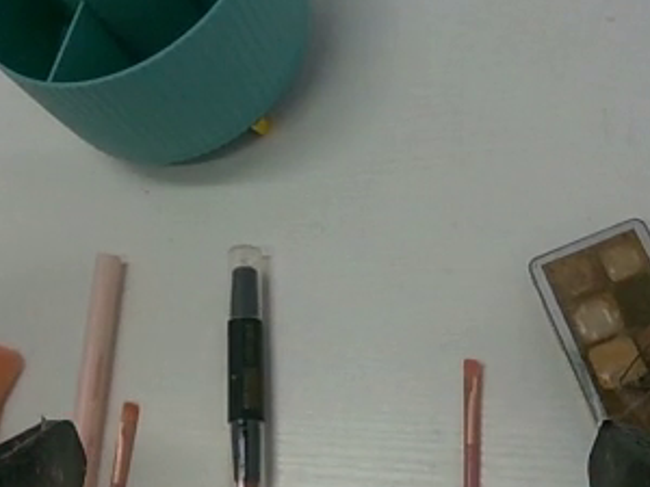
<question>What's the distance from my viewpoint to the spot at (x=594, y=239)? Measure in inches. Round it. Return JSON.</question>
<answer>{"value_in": 14}</answer>
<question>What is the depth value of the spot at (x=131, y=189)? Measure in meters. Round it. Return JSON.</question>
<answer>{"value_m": 0.46}</answer>
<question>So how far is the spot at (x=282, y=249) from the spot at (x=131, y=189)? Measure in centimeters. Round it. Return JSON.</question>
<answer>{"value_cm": 10}</answer>
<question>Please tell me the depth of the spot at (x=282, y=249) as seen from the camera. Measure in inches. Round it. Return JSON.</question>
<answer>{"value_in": 16}</answer>
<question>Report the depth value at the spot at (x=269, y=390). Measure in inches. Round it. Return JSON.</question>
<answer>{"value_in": 15}</answer>
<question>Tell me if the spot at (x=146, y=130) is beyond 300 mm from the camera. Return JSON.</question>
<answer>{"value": true}</answer>
